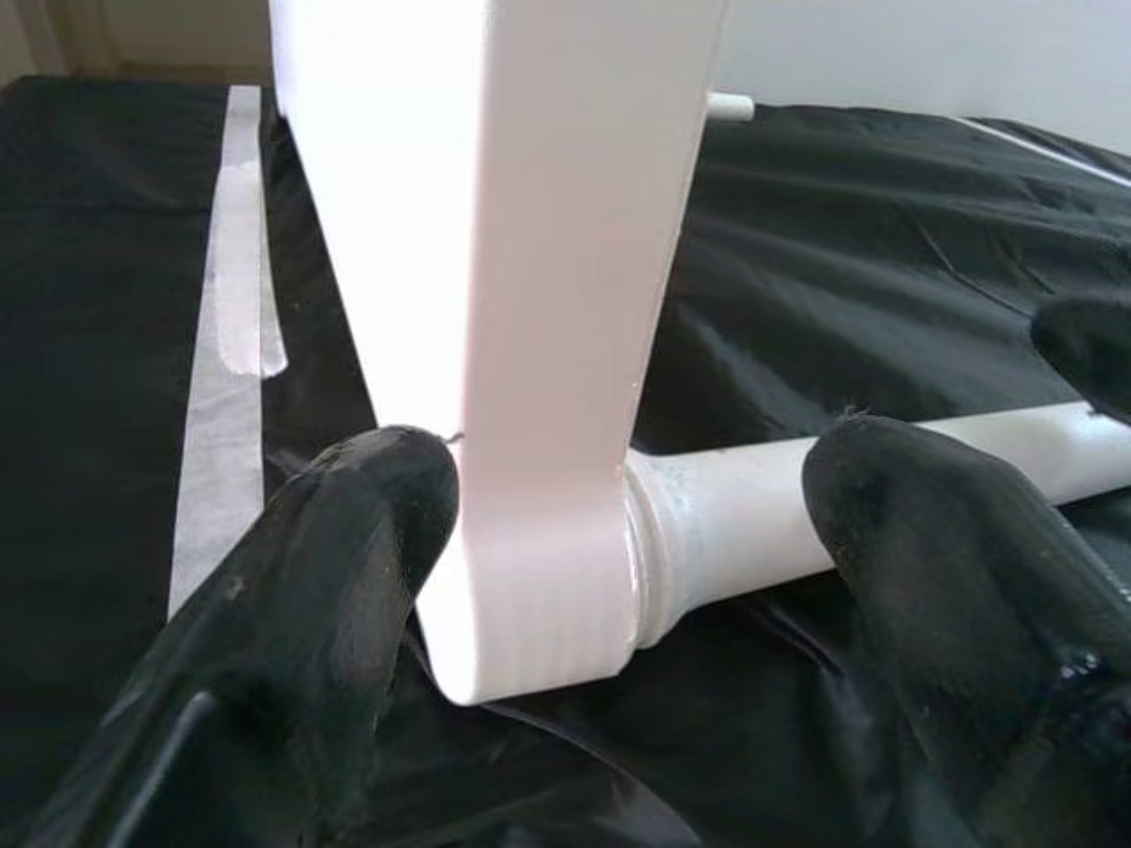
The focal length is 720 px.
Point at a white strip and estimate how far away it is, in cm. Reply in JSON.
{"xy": [221, 463], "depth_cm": 22.8}
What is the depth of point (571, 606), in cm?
15.4
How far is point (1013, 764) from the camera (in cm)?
6.2
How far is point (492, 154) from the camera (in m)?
0.104
